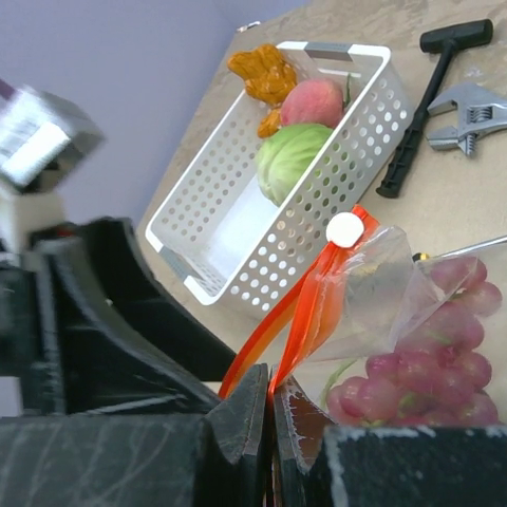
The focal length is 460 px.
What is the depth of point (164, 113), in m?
0.837
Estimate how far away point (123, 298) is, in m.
0.266
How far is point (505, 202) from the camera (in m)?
0.371
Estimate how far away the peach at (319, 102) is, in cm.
51.6
